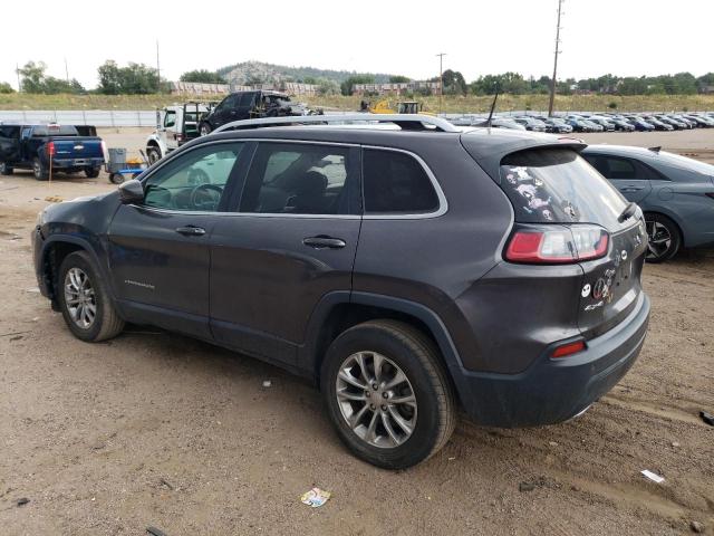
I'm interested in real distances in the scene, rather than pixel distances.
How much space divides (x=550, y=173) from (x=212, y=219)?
2.11 m

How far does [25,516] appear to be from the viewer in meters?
2.86

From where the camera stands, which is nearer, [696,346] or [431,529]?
[431,529]

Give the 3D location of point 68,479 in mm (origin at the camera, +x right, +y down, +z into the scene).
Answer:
(-1518, 1113, 3150)

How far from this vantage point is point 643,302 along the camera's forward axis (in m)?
3.52

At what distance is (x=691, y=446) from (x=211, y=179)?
3.44 metres

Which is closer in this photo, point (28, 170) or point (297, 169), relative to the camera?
point (297, 169)

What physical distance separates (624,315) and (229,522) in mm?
2261

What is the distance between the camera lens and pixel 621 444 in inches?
138

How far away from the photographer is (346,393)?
131 inches

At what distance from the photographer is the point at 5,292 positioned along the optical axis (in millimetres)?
6496

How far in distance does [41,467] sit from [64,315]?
6.92 ft

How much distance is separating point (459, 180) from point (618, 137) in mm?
49776

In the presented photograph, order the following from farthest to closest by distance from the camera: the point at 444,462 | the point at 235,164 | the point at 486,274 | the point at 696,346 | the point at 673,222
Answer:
the point at 673,222 → the point at 696,346 → the point at 235,164 → the point at 444,462 → the point at 486,274

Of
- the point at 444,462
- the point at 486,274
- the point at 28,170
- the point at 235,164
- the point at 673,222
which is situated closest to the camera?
the point at 486,274

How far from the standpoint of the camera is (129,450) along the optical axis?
3.42 metres

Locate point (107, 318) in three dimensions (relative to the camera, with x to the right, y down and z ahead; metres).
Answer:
(-1.99, 0.40, 4.77)

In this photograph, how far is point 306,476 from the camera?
3.20 m

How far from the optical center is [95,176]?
18.2 m

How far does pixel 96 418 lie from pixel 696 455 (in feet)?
11.8

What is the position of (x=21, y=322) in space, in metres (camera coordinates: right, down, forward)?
(-3.11, 0.50, 5.54)

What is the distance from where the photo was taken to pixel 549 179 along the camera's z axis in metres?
3.00

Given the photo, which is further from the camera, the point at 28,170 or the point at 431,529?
the point at 28,170
